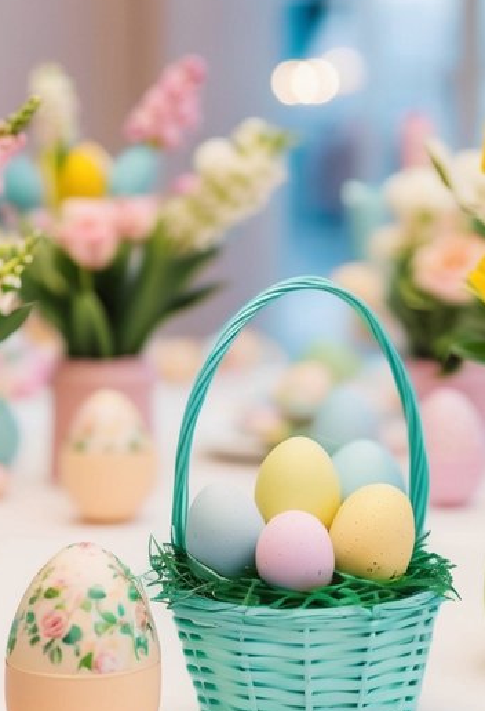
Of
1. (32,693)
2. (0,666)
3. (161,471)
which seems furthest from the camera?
(161,471)

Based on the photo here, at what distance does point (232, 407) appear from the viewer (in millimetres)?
2286

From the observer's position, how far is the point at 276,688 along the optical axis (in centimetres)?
109

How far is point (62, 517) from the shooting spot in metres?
1.75

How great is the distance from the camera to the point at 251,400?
2260 millimetres

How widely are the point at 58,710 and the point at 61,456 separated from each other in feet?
2.82

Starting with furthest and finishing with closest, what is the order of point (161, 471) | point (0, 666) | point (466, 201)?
point (161, 471) > point (466, 201) > point (0, 666)

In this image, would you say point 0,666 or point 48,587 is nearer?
point 48,587

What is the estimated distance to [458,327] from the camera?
202 cm

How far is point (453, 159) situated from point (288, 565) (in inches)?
42.3

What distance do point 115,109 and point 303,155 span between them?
1.82 feet

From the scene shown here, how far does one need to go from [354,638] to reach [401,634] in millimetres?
33

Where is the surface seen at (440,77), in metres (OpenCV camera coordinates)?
(0.49, -0.69, 4.66)

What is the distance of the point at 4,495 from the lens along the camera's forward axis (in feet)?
6.09

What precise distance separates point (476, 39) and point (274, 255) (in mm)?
755

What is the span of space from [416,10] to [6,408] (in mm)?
2952

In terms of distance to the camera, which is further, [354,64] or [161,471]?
[354,64]

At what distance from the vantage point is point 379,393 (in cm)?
214

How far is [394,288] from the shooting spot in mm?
2081

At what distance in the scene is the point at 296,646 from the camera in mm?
1071

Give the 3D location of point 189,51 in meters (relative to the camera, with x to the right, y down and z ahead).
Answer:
(-0.13, -0.74, 4.59)

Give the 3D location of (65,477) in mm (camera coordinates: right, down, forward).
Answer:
(-159, 109, 1717)
